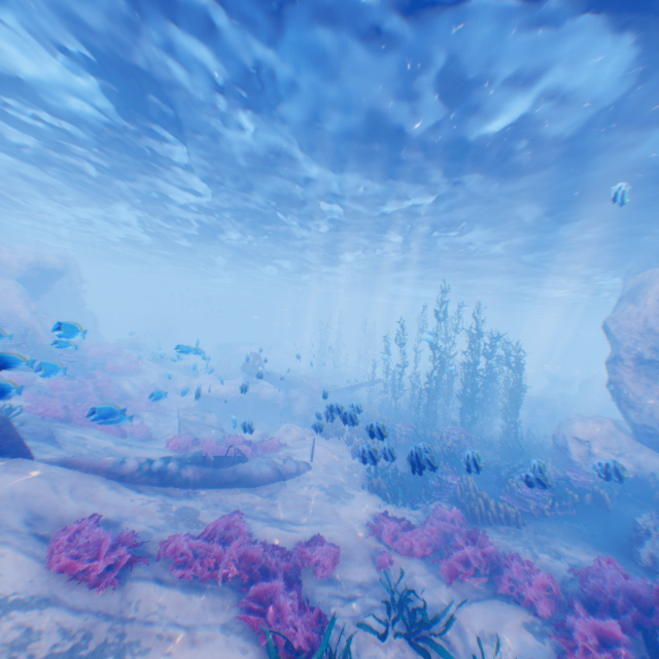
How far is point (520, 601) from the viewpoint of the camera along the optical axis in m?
6.55

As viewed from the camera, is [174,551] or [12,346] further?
[12,346]

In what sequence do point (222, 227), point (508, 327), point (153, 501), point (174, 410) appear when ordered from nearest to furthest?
1. point (153, 501)
2. point (174, 410)
3. point (222, 227)
4. point (508, 327)

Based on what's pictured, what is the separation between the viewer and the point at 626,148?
1101 centimetres

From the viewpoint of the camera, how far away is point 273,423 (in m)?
25.2

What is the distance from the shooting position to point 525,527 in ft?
30.9

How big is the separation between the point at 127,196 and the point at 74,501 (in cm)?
2013

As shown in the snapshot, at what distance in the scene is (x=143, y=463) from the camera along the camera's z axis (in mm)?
9148

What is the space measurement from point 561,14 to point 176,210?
22177 millimetres

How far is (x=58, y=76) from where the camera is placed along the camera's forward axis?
1086 cm

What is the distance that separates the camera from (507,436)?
49.1 feet

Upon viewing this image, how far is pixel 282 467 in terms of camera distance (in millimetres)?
12086

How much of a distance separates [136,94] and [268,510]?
14.3 meters

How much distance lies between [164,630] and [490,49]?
44.8ft

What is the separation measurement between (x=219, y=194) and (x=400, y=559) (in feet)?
62.7

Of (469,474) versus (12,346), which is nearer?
(469,474)

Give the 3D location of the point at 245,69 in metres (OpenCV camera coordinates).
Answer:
(-2.45, -7.58, 9.60)

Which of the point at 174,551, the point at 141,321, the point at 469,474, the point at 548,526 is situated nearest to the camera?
the point at 174,551

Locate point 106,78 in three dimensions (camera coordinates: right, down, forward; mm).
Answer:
(-7225, -8127, 10680)

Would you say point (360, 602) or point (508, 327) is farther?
point (508, 327)

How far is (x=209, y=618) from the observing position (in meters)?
5.71

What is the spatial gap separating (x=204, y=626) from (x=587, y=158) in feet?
55.8

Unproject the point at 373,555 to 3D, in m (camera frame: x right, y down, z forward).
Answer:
(1.10, 5.69, 8.29)
